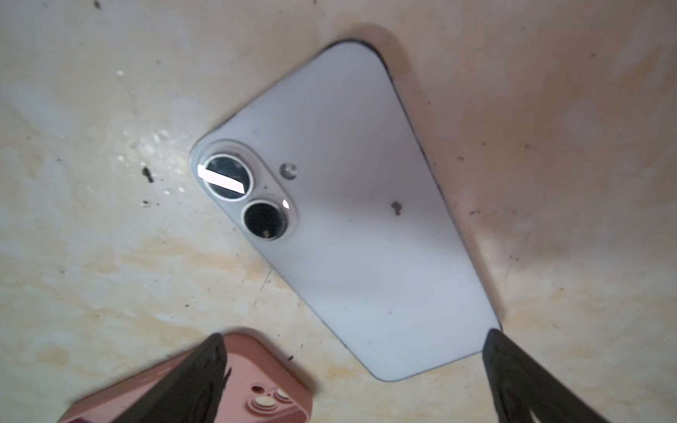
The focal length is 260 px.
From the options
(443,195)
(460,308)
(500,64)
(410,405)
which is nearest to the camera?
(500,64)

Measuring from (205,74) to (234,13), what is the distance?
0.019 metres

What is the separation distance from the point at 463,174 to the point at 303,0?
7.3 centimetres

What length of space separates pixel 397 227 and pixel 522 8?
7.4cm

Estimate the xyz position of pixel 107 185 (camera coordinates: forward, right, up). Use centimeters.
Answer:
(10.1, -8.5, 0.9)

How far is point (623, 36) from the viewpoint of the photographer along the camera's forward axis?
0.071 m

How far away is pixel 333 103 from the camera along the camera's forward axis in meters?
0.082

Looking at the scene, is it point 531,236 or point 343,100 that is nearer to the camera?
point 343,100

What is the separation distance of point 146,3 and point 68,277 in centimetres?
11.6

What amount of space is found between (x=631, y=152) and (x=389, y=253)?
0.094 metres

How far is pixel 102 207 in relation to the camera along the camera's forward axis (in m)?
0.106

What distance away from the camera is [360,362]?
147 mm

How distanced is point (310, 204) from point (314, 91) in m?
0.037

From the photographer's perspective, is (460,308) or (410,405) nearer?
(460,308)

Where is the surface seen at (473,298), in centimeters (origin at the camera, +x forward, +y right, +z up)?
(11.9, 6.3, -3.7)

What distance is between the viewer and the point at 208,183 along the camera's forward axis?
0.093 meters

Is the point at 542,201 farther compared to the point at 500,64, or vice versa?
the point at 542,201

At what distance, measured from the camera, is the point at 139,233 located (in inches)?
4.38

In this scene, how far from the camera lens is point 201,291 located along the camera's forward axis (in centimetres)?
12.6

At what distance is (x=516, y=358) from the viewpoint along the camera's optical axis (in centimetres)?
7.9

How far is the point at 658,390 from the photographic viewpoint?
0.160m

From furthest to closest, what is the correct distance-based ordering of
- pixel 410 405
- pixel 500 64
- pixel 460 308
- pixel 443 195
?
pixel 410 405, pixel 460 308, pixel 443 195, pixel 500 64

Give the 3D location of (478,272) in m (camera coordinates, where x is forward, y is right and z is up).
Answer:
(0.116, 0.063, -0.026)
